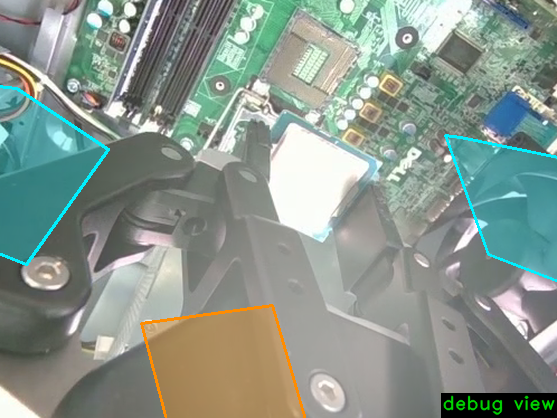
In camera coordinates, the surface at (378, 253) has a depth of 12.7 centimetres.
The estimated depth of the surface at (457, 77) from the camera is 24.7 centimetres.
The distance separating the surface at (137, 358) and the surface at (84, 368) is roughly 1.0 centimetres.
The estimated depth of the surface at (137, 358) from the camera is 6.2 centimetres.
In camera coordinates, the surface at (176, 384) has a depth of 6.1 centimetres.
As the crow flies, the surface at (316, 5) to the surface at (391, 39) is 4.4 centimetres.
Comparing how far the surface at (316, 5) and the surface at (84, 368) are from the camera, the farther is the surface at (316, 5).
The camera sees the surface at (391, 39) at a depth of 23.7 centimetres.
